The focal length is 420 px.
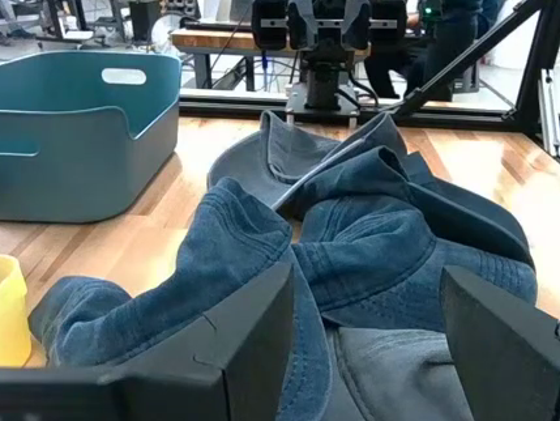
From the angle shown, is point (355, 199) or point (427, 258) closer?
point (427, 258)

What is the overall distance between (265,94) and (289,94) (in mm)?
58

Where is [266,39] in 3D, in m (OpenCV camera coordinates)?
(-0.015, -0.221, 0.556)

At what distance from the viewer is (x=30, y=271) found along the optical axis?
0.389 m

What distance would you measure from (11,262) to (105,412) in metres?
0.295

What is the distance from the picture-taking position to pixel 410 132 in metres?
0.704

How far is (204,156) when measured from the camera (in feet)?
2.002

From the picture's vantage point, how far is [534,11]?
0.619 meters

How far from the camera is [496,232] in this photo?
29.9 cm

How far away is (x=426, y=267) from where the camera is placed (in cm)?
26.3

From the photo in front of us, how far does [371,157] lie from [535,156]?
440mm

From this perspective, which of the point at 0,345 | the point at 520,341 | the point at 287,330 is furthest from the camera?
the point at 0,345

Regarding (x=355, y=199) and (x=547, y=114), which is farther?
(x=547, y=114)

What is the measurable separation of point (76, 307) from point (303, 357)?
0.445ft

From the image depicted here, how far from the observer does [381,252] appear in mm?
266

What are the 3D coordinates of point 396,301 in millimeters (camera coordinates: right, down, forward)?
(71, 55, 250)

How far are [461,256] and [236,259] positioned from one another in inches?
6.00

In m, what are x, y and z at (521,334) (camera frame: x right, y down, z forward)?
(0.040, 0.020, 0.065)

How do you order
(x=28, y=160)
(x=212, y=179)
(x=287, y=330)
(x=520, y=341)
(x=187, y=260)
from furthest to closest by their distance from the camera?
(x=212, y=179) → (x=28, y=160) → (x=187, y=260) → (x=287, y=330) → (x=520, y=341)

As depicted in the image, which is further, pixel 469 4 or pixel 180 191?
pixel 469 4

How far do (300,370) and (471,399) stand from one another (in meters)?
0.146

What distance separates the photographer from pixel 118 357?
0.215m

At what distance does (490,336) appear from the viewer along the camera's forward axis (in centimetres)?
7.6
